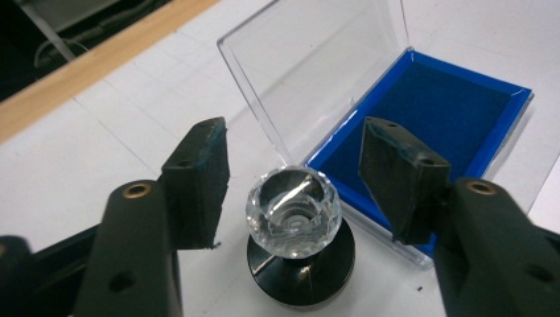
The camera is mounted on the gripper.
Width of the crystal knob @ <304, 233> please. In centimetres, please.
3.3 centimeters.

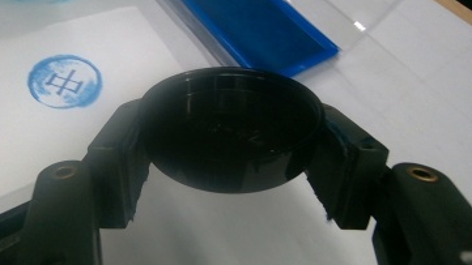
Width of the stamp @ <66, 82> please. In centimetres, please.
4.2 centimeters.

